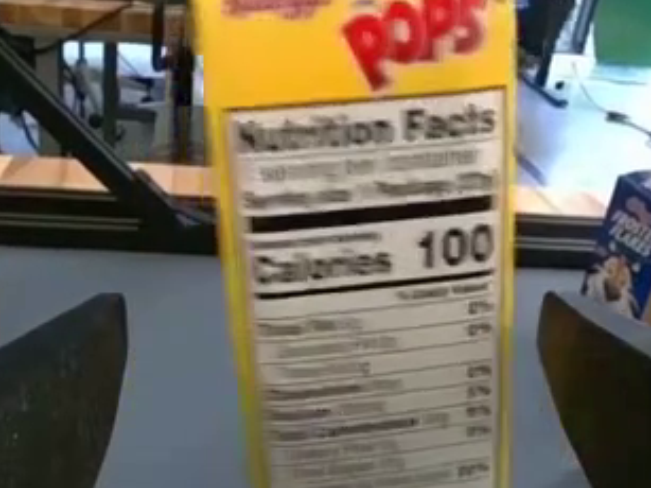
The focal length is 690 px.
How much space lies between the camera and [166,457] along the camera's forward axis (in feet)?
1.221

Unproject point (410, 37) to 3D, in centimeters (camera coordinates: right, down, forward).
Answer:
(1.1, -2.6, 8.7)

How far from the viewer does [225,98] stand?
0.088 metres

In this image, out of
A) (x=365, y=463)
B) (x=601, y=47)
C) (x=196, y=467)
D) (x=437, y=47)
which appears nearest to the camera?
(x=437, y=47)

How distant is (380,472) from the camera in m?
0.109

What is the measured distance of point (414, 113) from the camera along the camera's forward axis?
90 millimetres

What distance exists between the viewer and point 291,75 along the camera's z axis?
0.287 feet

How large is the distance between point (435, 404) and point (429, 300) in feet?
0.057

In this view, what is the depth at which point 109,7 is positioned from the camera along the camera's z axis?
1.380m

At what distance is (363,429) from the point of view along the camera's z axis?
0.106m

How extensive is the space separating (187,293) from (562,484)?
0.925ft

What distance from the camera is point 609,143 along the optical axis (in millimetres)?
3343

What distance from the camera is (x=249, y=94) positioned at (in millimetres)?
88

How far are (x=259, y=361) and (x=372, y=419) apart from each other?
20mm

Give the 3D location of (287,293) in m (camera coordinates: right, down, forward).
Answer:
(-0.006, 0.007, 0.097)

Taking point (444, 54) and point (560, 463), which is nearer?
point (444, 54)

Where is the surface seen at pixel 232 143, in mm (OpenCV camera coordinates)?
(-12, -13, 89)

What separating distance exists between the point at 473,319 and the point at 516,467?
33.6 cm

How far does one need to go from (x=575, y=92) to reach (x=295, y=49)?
4175 millimetres

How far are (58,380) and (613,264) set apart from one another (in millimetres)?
481

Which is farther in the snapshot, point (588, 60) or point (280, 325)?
point (588, 60)

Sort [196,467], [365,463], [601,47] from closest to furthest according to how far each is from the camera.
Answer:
[365,463] → [196,467] → [601,47]

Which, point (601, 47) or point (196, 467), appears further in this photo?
point (601, 47)
